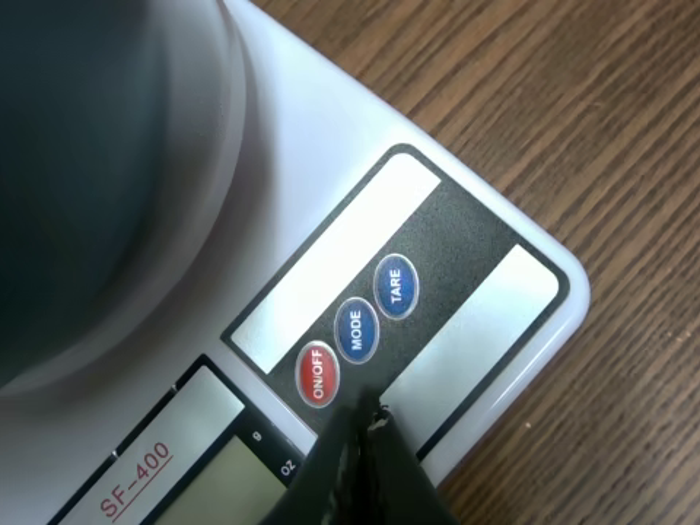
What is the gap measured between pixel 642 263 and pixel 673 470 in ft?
0.164

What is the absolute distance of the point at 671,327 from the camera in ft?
0.373

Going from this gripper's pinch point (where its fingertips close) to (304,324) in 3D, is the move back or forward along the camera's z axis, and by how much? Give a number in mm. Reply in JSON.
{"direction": "forward", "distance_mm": 22}

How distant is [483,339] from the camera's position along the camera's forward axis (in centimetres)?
11.0

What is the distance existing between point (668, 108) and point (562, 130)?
28 millimetres

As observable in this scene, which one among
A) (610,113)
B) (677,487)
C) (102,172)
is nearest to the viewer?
(102,172)

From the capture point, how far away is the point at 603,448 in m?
0.112

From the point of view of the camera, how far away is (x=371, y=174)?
12.0cm

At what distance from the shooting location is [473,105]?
0.139 meters

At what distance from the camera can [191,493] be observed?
115 mm

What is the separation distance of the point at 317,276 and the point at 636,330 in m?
0.081

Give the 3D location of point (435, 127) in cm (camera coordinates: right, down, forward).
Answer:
(2.6, -4.0, 14.1)

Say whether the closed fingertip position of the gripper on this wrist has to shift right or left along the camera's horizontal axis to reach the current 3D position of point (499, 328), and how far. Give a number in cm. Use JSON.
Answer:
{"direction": "right", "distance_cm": 3.2}

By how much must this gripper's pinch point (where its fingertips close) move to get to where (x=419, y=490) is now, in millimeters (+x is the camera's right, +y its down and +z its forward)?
(6, -4, -34)

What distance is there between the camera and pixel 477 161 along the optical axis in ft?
0.444

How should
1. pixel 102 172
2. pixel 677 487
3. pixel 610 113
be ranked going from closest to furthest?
1. pixel 102 172
2. pixel 677 487
3. pixel 610 113

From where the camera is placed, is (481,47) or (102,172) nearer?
(102,172)

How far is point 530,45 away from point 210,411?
0.136 m

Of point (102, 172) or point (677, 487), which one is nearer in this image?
point (102, 172)

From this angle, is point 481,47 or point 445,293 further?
point 481,47

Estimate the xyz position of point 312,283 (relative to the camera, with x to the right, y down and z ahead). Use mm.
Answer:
(-9, 5, 118)

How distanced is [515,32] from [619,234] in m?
0.068

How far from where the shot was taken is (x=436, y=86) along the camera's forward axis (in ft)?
0.471

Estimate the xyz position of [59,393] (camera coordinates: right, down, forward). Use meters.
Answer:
(-0.075, 0.034, 0.125)

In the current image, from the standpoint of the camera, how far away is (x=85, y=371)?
0.125 meters

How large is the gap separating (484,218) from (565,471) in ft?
0.214

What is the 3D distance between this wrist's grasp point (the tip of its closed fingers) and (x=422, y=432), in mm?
20
